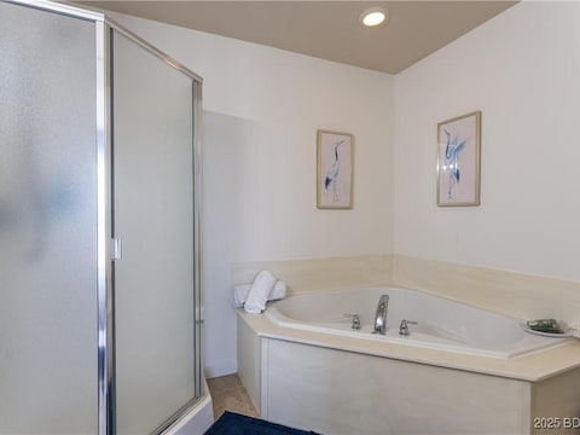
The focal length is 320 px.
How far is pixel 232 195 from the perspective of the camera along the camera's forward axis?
2.29 meters

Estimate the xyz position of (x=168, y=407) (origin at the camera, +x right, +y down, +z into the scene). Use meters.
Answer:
(-0.58, 0.90, 1.52)

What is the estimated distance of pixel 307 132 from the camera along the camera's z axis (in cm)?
250

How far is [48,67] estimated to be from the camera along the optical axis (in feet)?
3.73

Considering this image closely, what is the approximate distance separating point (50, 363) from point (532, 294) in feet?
7.68

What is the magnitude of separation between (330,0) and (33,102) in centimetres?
159

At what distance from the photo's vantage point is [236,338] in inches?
90.3

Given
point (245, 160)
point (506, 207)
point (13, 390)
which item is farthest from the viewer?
point (245, 160)

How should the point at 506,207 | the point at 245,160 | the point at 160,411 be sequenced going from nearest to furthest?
the point at 160,411 < the point at 506,207 < the point at 245,160

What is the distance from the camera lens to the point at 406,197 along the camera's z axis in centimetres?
269

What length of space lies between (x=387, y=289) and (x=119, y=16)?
2707 mm

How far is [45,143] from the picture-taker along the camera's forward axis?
1144 millimetres

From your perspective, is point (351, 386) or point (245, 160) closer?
point (351, 386)

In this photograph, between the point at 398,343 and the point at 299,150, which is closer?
the point at 398,343

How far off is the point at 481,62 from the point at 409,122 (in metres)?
0.68

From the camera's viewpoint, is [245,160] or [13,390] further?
[245,160]

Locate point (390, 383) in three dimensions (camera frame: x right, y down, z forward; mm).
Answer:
(465, 763, 1458)

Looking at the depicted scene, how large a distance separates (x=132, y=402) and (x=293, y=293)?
130 centimetres

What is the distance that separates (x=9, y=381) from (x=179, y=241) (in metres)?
0.81

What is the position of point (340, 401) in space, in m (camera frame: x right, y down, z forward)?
(0.25, 0.90, 1.55)

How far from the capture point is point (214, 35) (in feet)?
7.29

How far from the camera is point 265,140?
7.78 feet

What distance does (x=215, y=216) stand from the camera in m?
2.24
